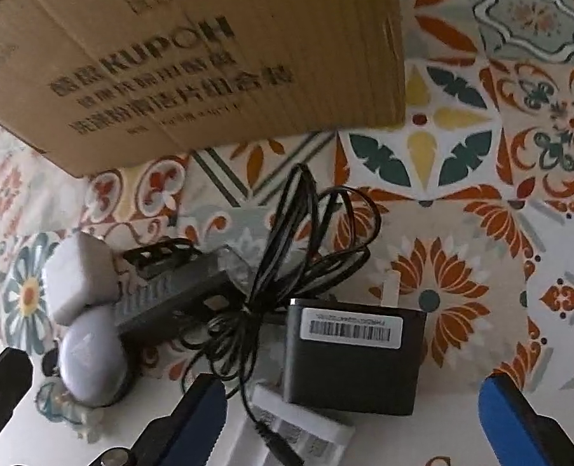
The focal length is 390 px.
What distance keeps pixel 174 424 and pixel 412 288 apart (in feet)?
0.397

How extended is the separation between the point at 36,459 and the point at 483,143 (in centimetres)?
34.8

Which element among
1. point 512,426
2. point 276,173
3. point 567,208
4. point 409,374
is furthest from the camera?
point 276,173

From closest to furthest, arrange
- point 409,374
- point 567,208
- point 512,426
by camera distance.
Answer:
point 512,426
point 409,374
point 567,208

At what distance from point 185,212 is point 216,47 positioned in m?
0.101

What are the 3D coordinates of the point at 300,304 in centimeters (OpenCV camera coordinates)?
(0.5, 2.7, 14.6)

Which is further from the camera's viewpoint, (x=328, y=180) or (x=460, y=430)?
(x=328, y=180)

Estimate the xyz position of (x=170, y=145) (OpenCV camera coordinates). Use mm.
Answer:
(-71, -53, 225)

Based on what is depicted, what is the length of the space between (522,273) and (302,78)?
0.437 feet

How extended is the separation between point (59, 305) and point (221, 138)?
0.133m

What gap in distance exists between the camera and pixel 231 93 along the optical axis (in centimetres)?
17.8

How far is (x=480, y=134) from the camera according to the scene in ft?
0.605

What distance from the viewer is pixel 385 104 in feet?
0.597

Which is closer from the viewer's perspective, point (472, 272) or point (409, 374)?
point (409, 374)

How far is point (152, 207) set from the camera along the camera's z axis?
232 millimetres

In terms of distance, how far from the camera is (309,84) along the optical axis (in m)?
0.171

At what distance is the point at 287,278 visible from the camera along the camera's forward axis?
161 mm

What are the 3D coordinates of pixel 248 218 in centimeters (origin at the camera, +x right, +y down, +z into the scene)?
(-2.0, -0.8, 20.7)

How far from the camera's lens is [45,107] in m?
0.178

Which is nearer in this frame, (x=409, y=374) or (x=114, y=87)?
(x=409, y=374)

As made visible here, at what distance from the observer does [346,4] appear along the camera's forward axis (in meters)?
0.125

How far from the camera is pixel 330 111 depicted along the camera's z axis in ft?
0.629

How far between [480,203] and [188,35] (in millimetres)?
151
